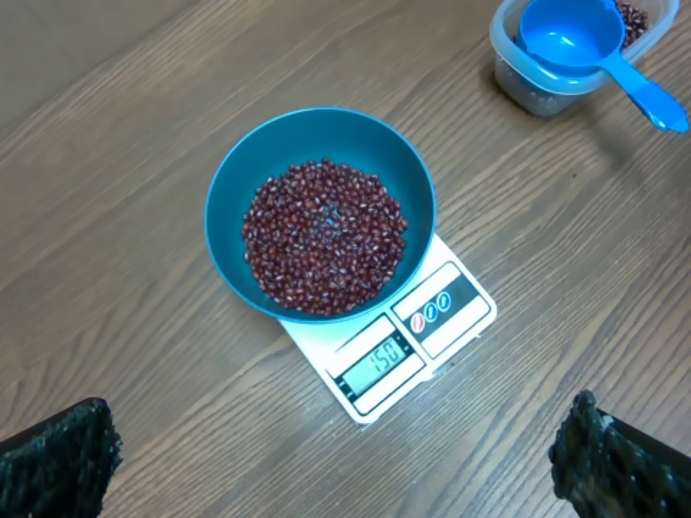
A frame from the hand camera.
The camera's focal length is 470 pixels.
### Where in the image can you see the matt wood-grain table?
(98,158)

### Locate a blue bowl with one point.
(225,202)

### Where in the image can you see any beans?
(320,236)

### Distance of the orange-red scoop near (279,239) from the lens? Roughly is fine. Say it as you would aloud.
no orange-red scoop visible

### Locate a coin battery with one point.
not visible

